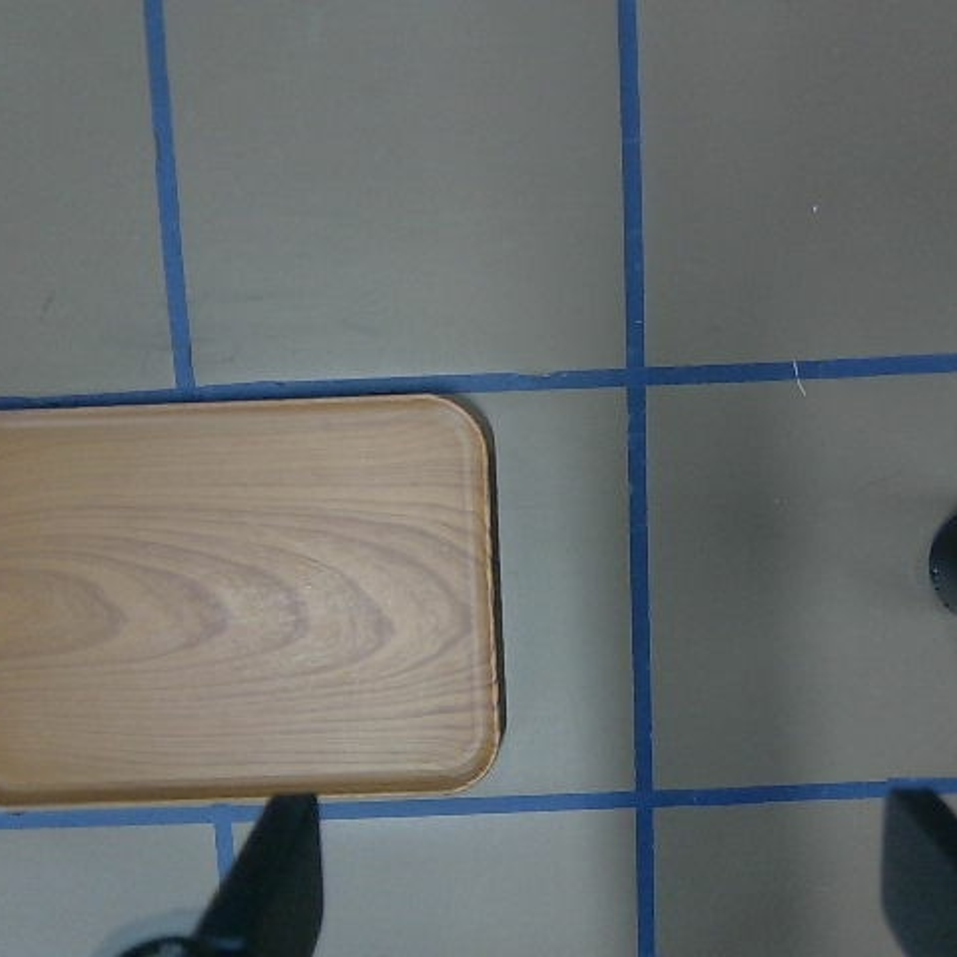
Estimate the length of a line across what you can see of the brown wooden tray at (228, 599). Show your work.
True size ≈ 22.2 cm
Edge pixels: (200, 406), (215, 797)
Apparent size = sqrt((215 - 200)^2 + (797 - 406)^2) = 391 px
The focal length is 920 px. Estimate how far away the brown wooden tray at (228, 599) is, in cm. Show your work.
Distance from the camera = focal length * true size / apparent size = 920 * 22.2 / 391 = 52.2 cm
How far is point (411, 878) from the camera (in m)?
0.535
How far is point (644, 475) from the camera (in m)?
0.504
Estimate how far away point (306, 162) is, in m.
0.482
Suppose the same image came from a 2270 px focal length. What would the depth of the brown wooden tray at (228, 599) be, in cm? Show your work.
Distance from the camera = focal length * true size / apparent size = 2270 * 22.2 / 391 = 128.9 cm
